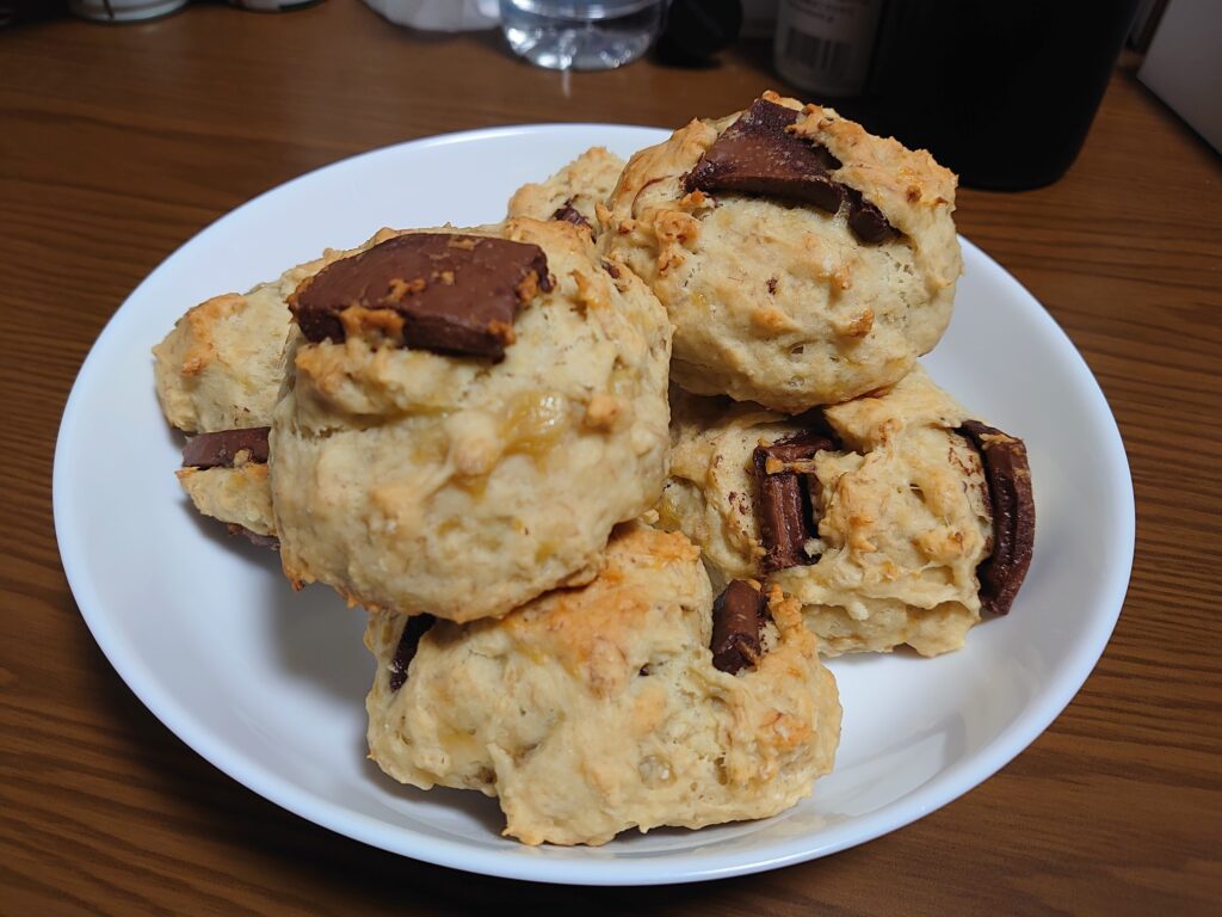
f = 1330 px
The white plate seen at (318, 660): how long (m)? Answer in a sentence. Measured along its longest side, the white plate seen at (318, 660) is about 0.216 metres.
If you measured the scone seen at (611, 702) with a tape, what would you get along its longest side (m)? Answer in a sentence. The estimated length of the scone seen at (611, 702) is 0.081 metres.
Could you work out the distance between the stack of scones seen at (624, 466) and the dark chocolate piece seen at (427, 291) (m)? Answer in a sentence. Measured in 3D, the distance from the stack of scones seen at (624, 466) to the dark chocolate piece seen at (427, 291) is 0.044 metres.
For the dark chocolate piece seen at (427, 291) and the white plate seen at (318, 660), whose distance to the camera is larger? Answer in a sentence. Measured from the camera, the farther of the dark chocolate piece seen at (427, 291) and the white plate seen at (318, 660) is the white plate.
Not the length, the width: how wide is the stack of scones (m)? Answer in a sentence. The stack of scones is roughly 0.146 metres across.
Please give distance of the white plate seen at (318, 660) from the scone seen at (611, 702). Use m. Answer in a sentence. In the real scene, the white plate seen at (318, 660) and the scone seen at (611, 702) are separated by 0.079 metres, point to point.
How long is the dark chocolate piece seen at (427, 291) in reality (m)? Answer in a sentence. The estimate for the length of the dark chocolate piece seen at (427, 291) is 0.044 metres.
